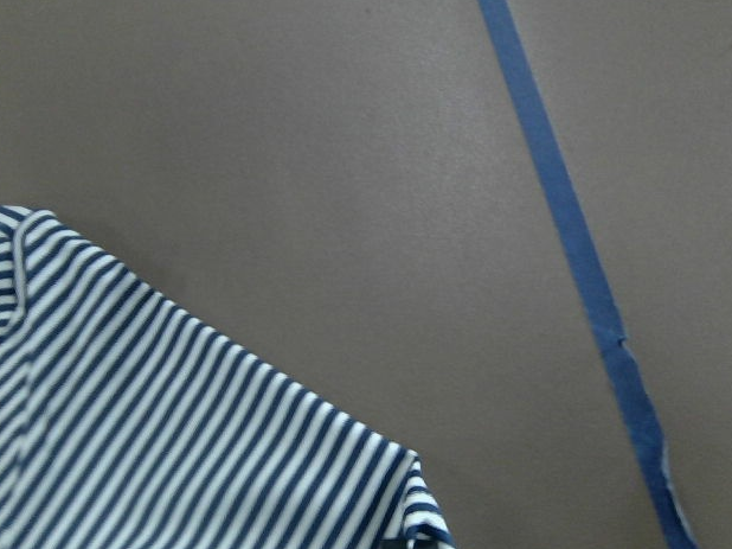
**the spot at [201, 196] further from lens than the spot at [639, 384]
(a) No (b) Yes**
(b) Yes

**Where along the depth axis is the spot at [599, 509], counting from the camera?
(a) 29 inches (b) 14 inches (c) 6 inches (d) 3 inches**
(c) 6 inches

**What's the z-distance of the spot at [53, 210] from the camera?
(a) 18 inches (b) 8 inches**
(b) 8 inches

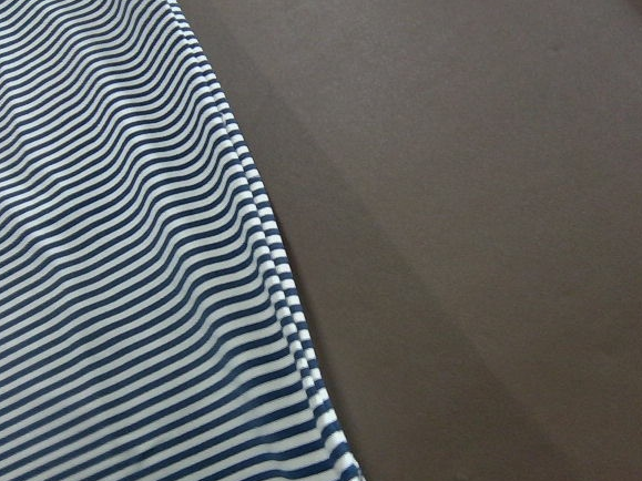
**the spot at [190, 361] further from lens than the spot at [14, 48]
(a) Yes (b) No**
(b) No

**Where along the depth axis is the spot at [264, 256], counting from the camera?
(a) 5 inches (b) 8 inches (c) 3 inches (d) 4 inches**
(b) 8 inches

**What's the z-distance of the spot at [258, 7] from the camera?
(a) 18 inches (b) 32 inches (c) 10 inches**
(c) 10 inches

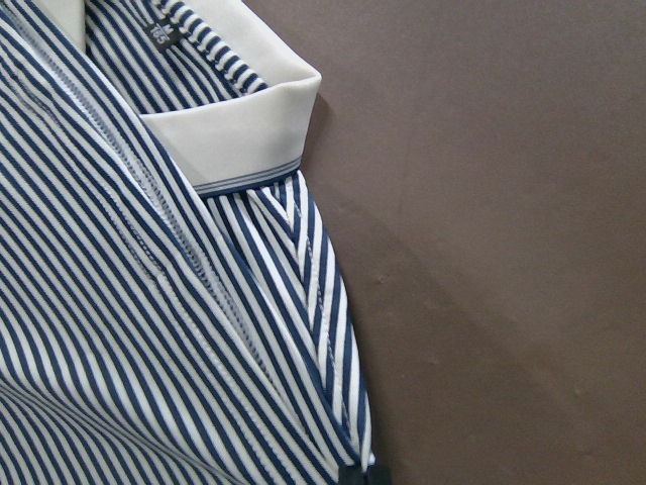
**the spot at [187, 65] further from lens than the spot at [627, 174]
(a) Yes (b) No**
(a) Yes

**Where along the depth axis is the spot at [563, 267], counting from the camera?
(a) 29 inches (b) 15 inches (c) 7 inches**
(c) 7 inches

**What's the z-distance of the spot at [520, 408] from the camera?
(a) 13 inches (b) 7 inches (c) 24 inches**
(b) 7 inches

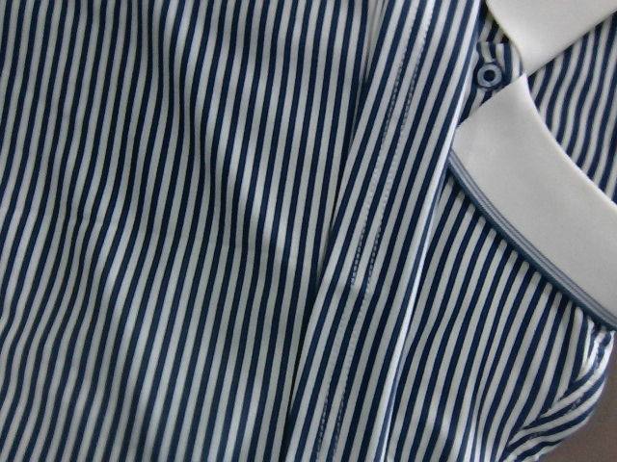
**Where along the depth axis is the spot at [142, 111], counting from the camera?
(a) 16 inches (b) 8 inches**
(b) 8 inches

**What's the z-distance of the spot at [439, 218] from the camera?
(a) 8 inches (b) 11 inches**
(a) 8 inches

